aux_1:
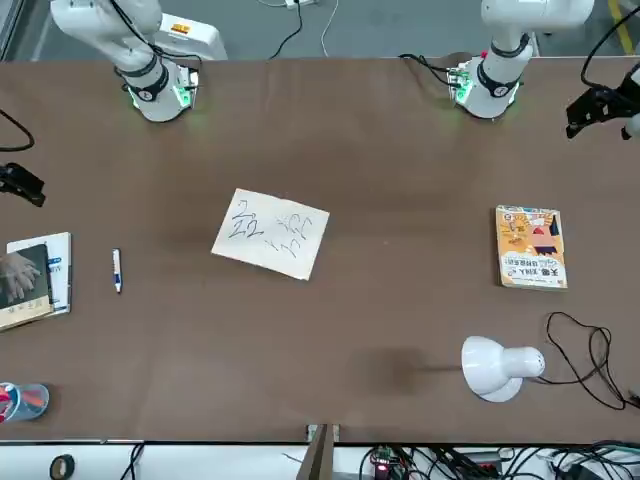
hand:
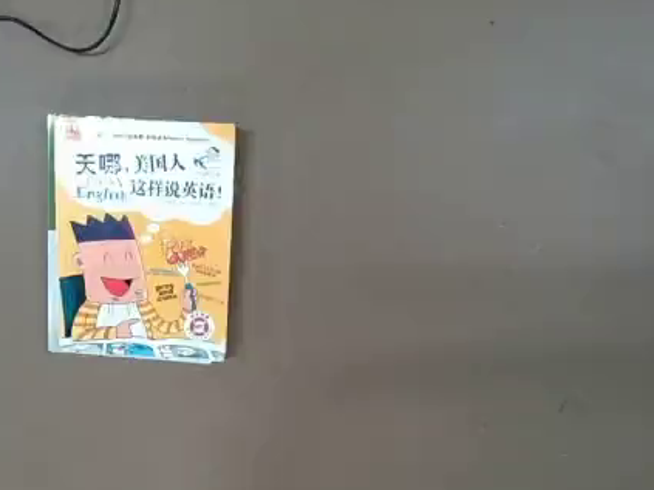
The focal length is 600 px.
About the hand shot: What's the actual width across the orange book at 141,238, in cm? 18.3 cm.
